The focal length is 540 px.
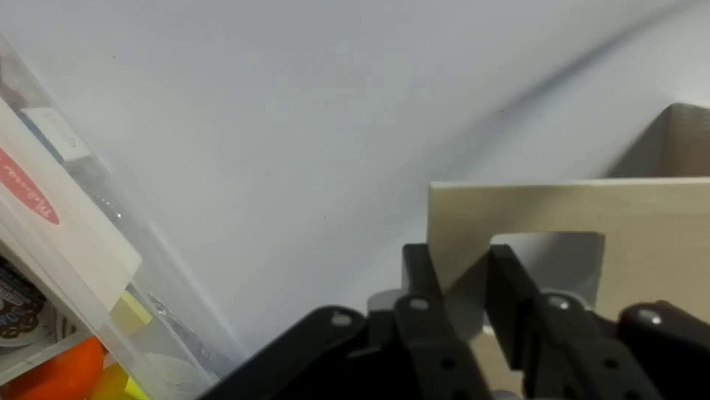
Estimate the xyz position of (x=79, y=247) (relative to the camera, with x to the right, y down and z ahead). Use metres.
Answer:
(-0.115, 0.020, 0.229)

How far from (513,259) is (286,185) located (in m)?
0.16

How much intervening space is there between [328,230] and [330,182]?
0.03 metres

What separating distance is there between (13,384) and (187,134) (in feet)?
0.49

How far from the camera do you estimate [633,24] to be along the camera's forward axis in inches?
10.51

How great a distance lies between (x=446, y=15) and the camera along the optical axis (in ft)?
0.88

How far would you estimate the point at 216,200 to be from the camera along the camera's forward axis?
295 mm

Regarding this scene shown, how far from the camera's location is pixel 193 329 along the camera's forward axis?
0.31m

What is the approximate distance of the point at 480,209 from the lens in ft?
0.53

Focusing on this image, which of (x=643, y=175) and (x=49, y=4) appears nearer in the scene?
(x=49, y=4)

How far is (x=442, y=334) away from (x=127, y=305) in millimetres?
231

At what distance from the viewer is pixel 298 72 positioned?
0.903 feet

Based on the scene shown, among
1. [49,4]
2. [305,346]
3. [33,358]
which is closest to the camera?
[305,346]

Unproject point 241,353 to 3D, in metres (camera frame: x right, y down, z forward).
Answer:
(-0.067, 0.091, 0.322)

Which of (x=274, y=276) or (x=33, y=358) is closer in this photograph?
(x=33, y=358)

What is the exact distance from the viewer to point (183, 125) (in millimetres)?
283

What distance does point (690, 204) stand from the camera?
0.16 meters
